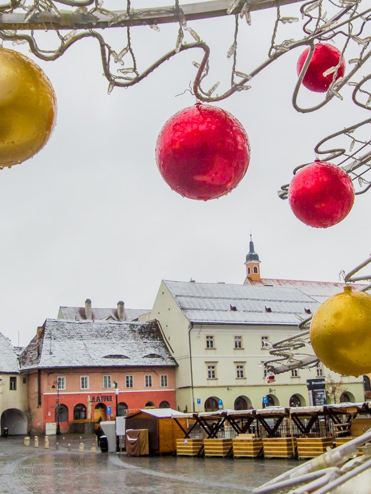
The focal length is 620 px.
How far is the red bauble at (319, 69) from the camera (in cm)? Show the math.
Opposite edges: (321, 43), (321, 92)
Actual size ~ 23.0 cm
Apparent size = 92 - 43 = 49 px
Depth = focal length * actual size / apparent size = 620 * 23.0 / 49 = 291.0 cm
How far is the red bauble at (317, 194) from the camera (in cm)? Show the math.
Opposite edges: (320, 160), (320, 228)
Actual size ~ 29.9 cm
Apparent size = 228 - 160 = 68 px
Depth = focal length * actual size / apparent size = 620 * 29.9 / 68 = 272.6 cm
